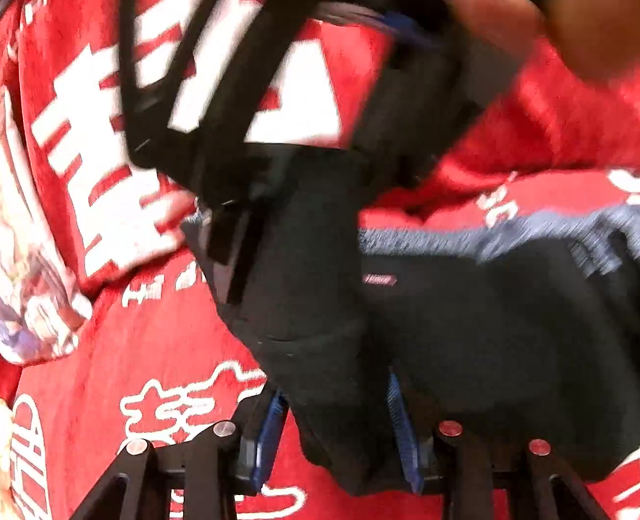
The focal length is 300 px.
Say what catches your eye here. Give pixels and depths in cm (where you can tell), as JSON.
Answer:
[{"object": "red blanket", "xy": [152, 350], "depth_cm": 24.3}, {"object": "grey waistband", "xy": [557, 229]}, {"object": "black pants", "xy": [475, 322], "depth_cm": 13.9}]

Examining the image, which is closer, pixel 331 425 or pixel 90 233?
pixel 331 425

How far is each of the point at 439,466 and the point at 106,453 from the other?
0.29 m

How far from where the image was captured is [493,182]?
0.875 ft

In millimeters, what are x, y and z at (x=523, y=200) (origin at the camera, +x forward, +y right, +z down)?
(245, 200, -64)

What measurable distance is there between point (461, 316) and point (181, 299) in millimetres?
245

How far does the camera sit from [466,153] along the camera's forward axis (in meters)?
0.27

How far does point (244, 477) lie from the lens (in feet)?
0.19

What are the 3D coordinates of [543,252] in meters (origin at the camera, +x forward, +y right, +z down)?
(0.154, 0.143, -0.008)

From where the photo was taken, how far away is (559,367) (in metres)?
0.11

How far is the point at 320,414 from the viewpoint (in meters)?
0.09

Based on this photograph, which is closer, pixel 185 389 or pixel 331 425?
pixel 331 425

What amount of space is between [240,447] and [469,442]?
0.06 meters

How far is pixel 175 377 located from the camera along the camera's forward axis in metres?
0.22

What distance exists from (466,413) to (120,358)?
31.0 centimetres

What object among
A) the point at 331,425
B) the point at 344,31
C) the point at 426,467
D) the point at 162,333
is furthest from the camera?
the point at 162,333

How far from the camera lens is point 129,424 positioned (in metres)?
0.20

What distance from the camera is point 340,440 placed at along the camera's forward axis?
93mm
